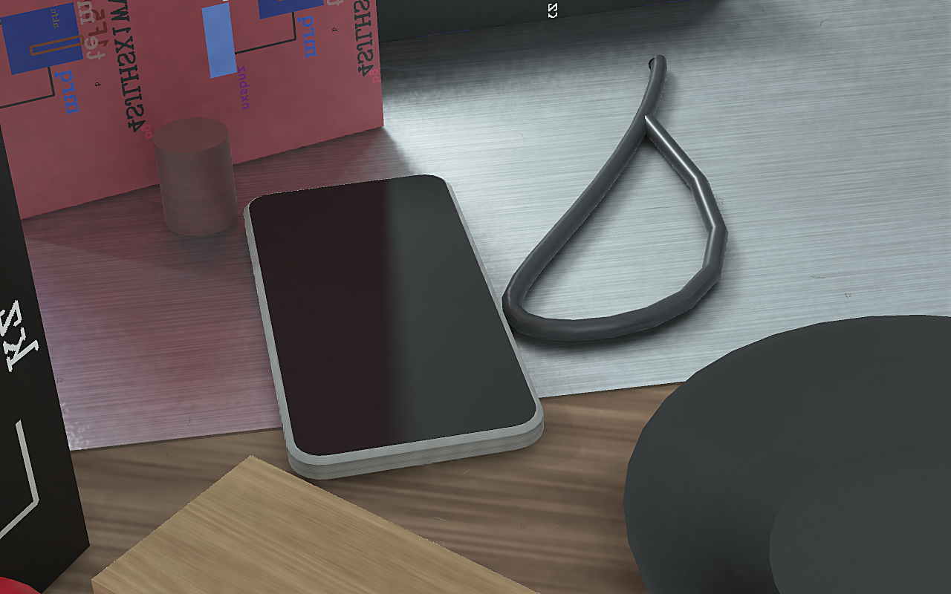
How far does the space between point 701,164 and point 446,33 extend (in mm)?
147

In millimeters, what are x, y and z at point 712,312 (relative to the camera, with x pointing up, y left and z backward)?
(-5, -72, -494)

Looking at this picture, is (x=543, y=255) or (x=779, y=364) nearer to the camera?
(x=779, y=364)

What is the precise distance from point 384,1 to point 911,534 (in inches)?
13.31

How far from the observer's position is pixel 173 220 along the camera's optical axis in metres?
0.539

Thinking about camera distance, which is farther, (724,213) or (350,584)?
(724,213)

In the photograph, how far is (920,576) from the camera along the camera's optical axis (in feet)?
1.287

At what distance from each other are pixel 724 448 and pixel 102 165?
0.249 meters

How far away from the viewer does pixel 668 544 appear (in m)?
0.384

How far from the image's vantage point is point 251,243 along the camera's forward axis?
1.708 feet

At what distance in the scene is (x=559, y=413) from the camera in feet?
1.496

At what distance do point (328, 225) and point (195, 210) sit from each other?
4.5 centimetres

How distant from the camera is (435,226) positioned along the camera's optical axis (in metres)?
0.524

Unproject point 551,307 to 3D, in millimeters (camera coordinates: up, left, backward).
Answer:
(-3, -23, -498)

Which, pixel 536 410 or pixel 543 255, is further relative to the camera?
pixel 543 255

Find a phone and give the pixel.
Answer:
[384, 330]

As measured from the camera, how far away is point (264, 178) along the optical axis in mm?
571

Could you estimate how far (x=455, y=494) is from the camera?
0.428 metres
